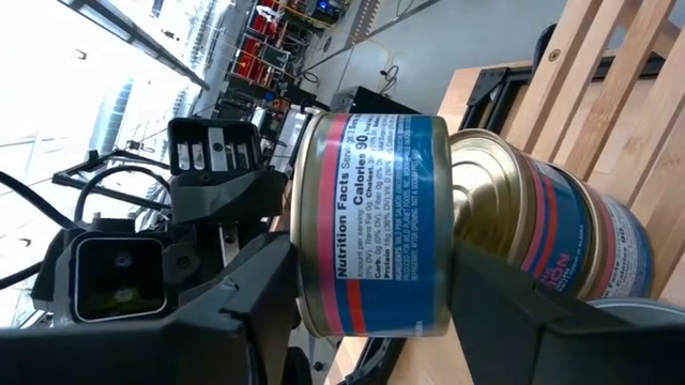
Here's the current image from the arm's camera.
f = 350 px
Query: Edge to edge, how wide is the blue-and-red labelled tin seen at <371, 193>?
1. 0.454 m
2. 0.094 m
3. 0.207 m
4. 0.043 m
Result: 4.
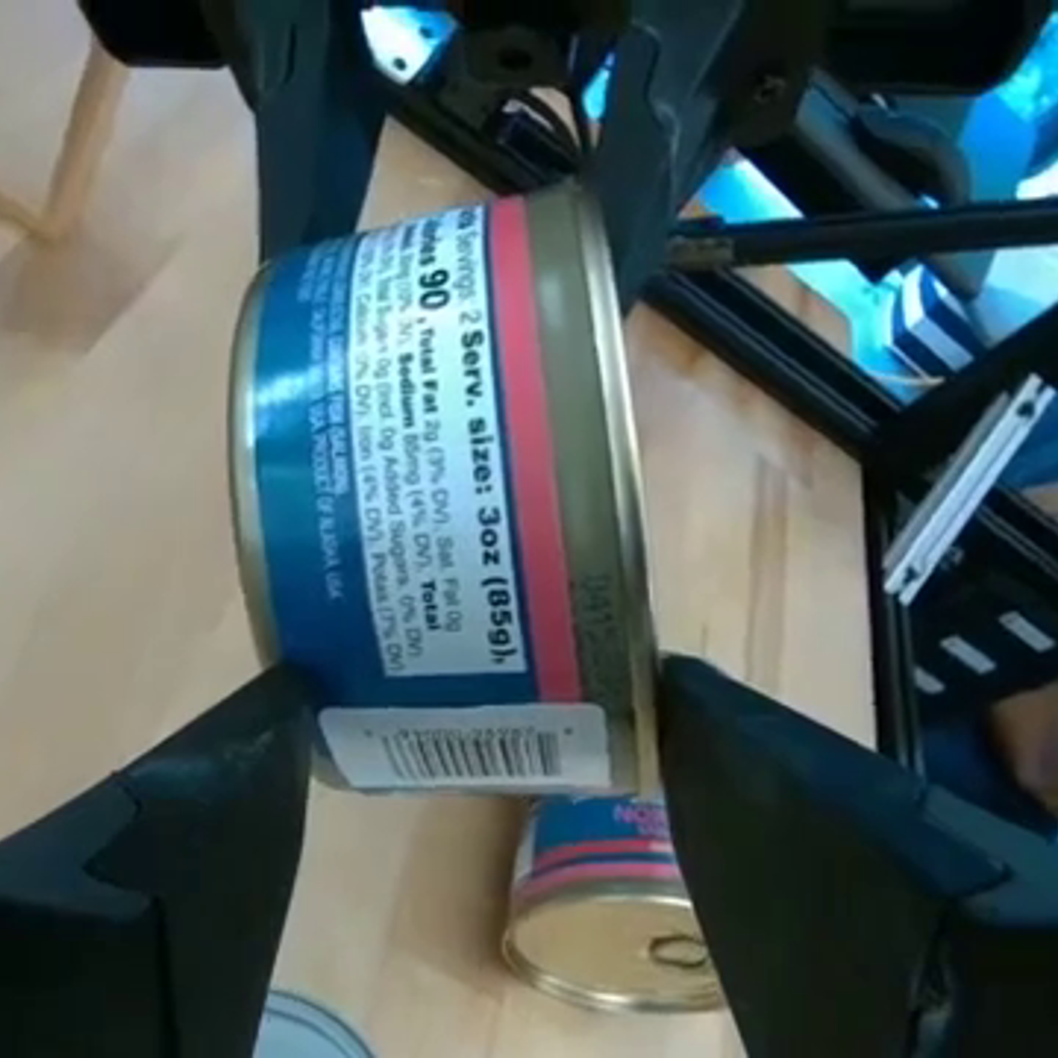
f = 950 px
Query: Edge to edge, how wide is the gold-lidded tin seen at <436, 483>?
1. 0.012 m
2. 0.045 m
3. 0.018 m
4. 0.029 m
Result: 2.
